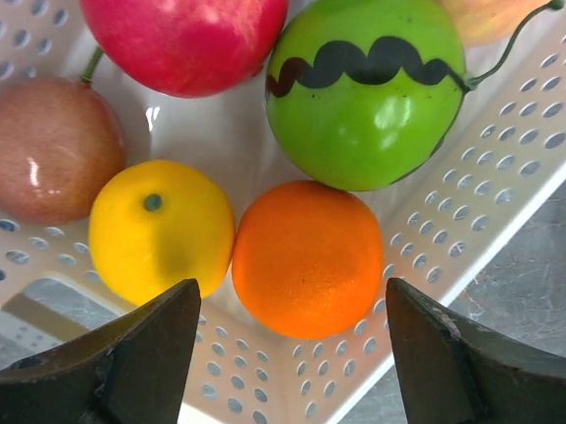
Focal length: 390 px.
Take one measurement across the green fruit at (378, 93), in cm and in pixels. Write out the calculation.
Actual size ≈ 7.4 cm
Edges: (288, 25), (441, 141)
Size in pixels = sqrt((441 - 288)^2 + (141 - 25)^2) = 192 px
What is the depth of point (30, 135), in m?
0.148
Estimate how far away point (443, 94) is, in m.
0.135
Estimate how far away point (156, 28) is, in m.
0.128
